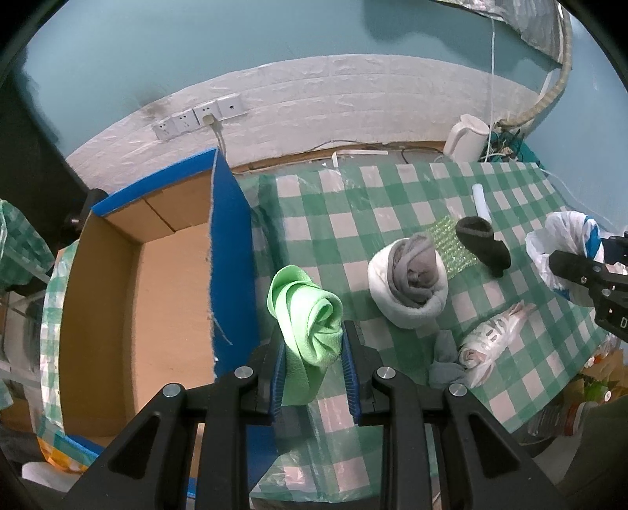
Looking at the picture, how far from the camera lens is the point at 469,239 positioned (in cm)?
25.6

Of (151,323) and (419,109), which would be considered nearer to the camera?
(151,323)

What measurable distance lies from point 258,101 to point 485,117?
927 millimetres

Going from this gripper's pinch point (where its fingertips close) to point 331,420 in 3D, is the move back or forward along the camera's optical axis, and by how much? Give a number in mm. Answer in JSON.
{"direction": "forward", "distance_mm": 60}

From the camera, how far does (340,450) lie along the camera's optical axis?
0.577 ft

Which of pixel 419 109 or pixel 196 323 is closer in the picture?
pixel 196 323

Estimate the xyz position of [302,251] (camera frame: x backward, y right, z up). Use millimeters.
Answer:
(-270, -12, 15)

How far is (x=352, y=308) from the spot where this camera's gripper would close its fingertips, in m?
0.12

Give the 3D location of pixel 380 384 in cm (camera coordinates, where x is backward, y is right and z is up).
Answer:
(-7.1, 2.3, -4.0)

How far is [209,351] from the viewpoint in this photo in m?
0.24

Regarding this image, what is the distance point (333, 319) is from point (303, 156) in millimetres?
868

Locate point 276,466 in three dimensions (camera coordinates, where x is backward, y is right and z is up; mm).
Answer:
(-175, -36, -200)

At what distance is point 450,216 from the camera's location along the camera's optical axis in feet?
0.97

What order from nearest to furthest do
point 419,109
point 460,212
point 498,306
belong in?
point 498,306
point 460,212
point 419,109

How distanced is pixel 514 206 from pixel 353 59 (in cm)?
61.1

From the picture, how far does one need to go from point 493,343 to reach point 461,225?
15.6 cm

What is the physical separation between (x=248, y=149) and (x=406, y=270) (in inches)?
31.58

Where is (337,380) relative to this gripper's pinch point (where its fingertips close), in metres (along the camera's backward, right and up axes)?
(-0.079, 0.024, -0.076)

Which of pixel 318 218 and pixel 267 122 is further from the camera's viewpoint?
pixel 267 122

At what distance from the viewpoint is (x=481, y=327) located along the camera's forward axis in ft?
0.65

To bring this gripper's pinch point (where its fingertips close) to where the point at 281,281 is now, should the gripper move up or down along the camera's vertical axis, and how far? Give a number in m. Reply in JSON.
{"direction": "up", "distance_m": 0.027}

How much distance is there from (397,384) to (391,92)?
877 millimetres

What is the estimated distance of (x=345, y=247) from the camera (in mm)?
281

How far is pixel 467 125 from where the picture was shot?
22.93 inches

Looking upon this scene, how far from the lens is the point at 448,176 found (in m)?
0.32

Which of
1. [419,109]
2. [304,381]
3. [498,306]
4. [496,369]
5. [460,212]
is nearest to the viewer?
[304,381]

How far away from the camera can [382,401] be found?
2.62 inches
